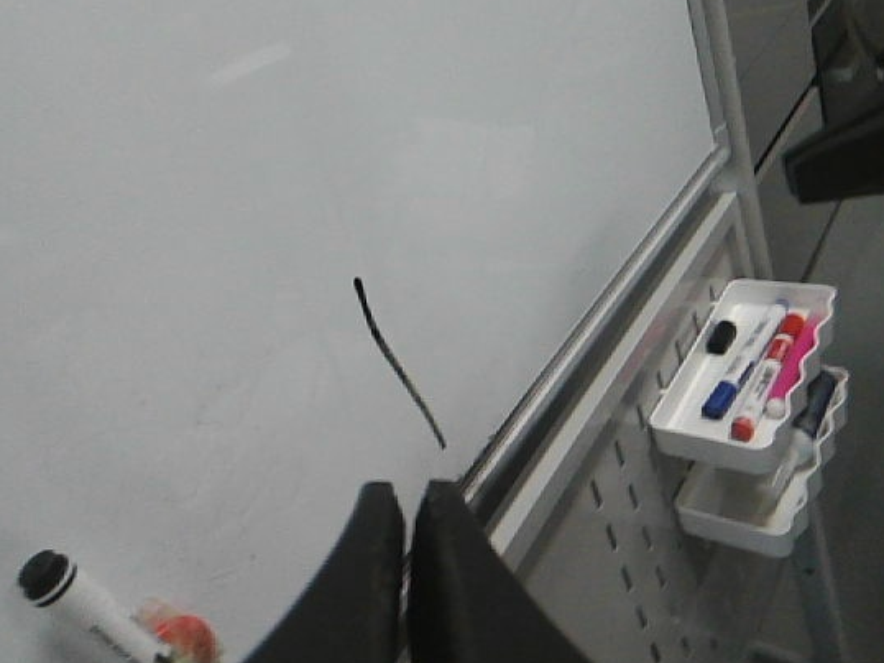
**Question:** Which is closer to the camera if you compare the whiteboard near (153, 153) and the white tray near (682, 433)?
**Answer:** Going with the whiteboard.

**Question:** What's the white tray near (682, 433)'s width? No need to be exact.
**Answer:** Just about 4 in.

